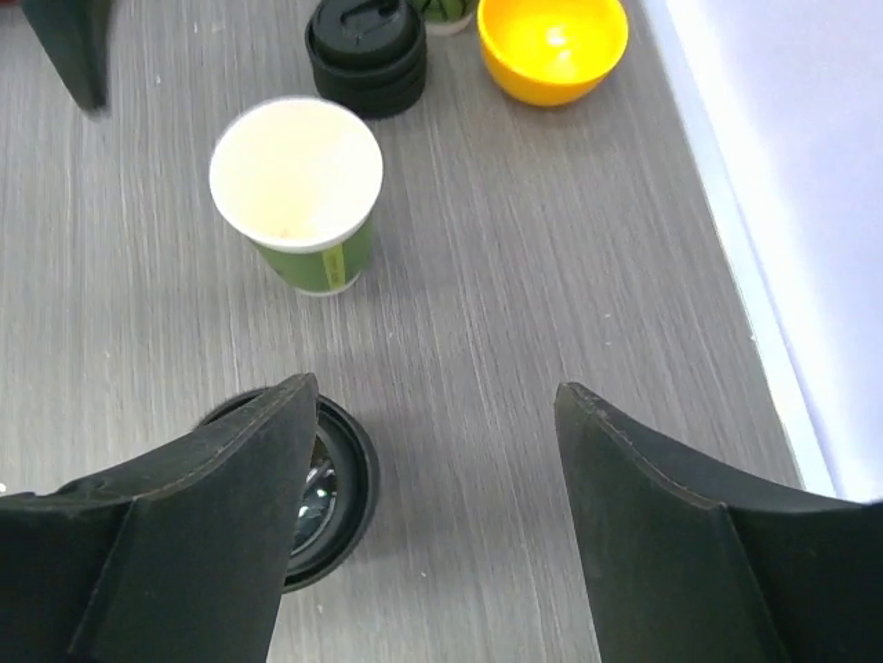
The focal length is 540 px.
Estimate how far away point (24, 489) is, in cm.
32.3
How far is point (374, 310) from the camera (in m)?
0.377
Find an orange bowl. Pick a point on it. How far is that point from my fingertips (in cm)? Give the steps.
Where the fingertips would meet: pixel (433, 396), depth ≈ 14.9 cm
Orange bowl: pixel (547, 49), depth ≈ 43.1 cm
Forward = object depth - fingertip depth = 43.1 - 14.9 = 28.2 cm
Right of the fingertips ≈ 8.6 cm
Down from the fingertips ≈ -24.4 cm
Total distance = √(forward² + right² + down²) = √(28.2² + 8.6² + (-24.4)²) = 38.3 cm
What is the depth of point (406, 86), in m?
0.403
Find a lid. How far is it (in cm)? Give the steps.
Pixel: (356, 33)
Edge pixels: (313, 35), (415, 35)
Apparent span = 415 - 313 = 102 px
Physical span ≈ 7.2 cm
Depth = focal length · physical span / apparent span = 540 · 7.2 / 102 = 38.1 cm
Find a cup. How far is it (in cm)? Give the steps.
Pixel: (295, 171)
Edge pixels: (252, 242), (367, 127)
Apparent span = √((367 - 252)² + (242 - 127)²) = 163 px
Physical span ≈ 8.8 cm
Depth = focal length · physical span / apparent span = 540 · 8.8 / 163 = 29.2 cm
